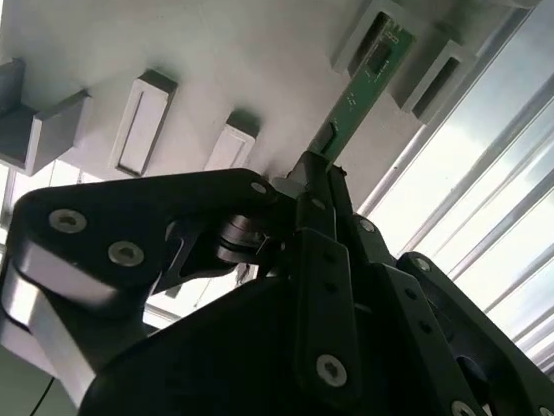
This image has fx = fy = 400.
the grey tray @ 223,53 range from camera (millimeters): 190
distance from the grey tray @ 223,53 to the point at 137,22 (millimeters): 42
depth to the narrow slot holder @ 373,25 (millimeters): 165
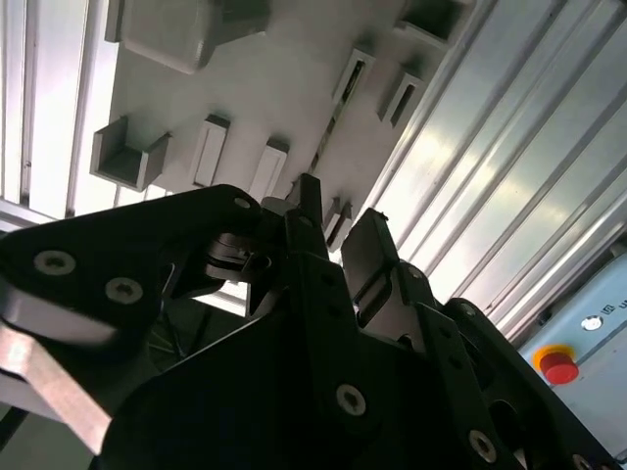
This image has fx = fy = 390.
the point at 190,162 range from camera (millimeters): 305
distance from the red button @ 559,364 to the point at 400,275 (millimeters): 309
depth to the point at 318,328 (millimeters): 77
